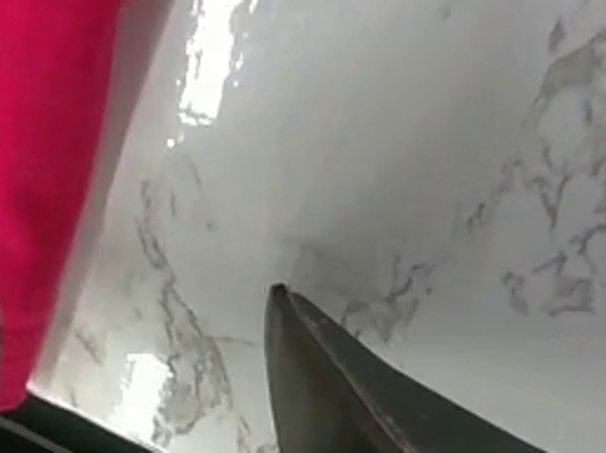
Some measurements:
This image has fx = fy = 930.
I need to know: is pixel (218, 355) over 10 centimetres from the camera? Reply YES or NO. YES
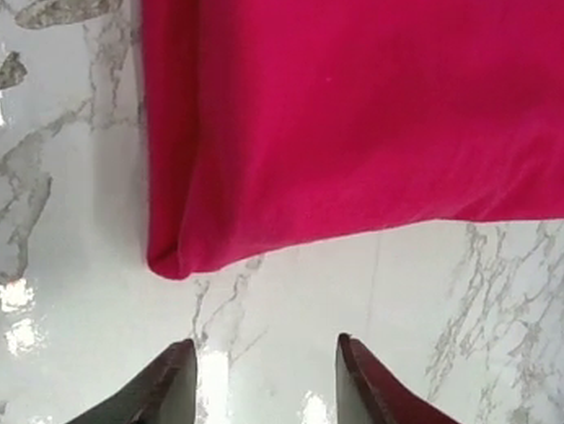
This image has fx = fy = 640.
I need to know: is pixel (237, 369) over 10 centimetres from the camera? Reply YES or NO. YES
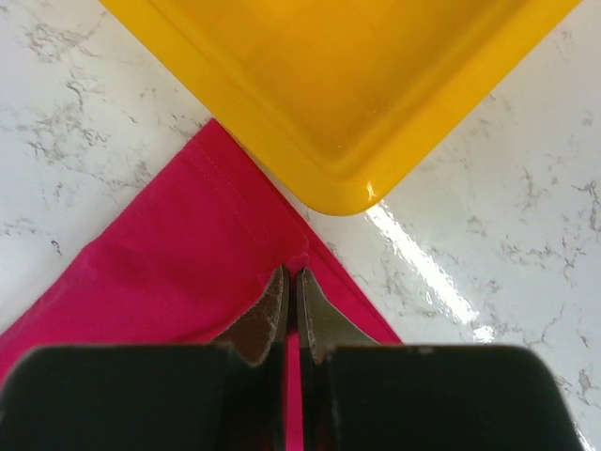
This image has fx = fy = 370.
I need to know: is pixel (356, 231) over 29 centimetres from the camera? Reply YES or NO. NO
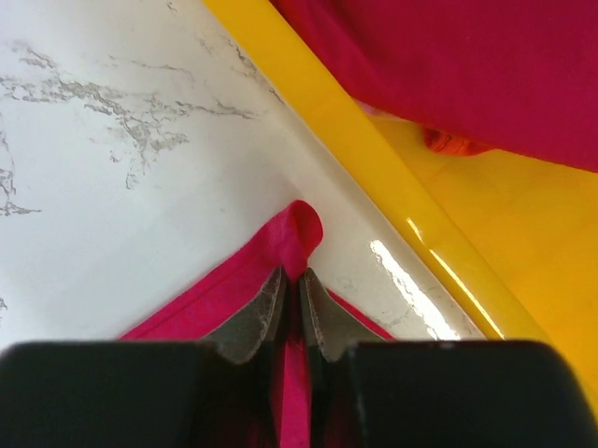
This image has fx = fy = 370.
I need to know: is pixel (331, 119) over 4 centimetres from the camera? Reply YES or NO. YES
